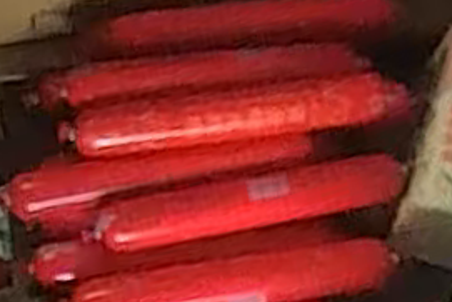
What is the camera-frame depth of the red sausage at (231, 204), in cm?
58.5
